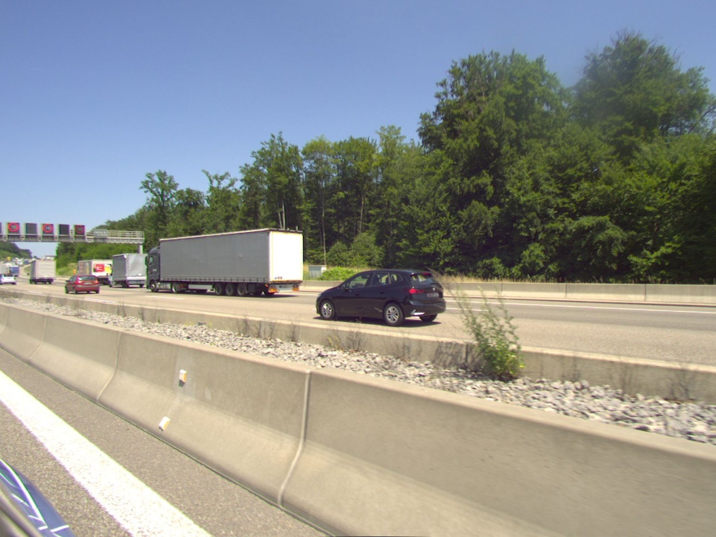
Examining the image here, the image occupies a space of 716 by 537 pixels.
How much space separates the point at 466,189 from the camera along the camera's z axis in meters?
42.6

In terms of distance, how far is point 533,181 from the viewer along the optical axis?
4081cm

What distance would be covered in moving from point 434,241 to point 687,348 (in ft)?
116

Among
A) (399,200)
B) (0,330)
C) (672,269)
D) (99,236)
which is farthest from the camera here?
(99,236)

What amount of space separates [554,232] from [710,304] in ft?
86.2

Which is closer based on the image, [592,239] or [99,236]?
[592,239]

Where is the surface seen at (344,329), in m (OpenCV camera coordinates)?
(-0.35, 1.56, 11.72)

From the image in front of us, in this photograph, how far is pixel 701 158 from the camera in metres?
35.5

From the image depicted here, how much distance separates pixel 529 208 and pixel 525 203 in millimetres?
722

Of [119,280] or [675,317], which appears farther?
[119,280]

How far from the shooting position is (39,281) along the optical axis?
63175mm

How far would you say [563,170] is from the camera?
41.9 m

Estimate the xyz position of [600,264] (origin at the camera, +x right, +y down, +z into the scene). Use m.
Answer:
(20.37, -0.35, 36.61)

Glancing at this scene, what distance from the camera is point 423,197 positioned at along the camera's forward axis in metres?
43.9

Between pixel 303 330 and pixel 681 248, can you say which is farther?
pixel 681 248

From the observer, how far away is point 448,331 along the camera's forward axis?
11064 mm

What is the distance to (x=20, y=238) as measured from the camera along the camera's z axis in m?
63.8

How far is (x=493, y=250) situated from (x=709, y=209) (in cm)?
1753

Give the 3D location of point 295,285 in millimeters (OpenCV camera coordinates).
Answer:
(-3505, 916, 25256)

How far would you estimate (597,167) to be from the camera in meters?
41.6

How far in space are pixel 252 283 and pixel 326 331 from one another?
16.9 m

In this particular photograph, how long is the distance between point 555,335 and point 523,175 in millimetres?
33374

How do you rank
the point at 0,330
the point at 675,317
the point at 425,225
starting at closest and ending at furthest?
the point at 0,330 < the point at 675,317 < the point at 425,225
